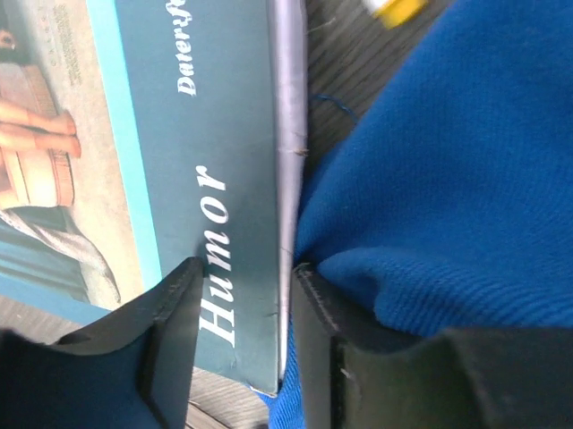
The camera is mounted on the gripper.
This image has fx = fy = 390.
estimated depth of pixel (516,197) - 0.105 metres.
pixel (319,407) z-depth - 0.089 metres.
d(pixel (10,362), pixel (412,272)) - 0.078 metres.
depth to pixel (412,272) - 0.090 metres.
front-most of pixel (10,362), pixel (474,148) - Pixel (10,362).
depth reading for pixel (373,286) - 0.099 metres.
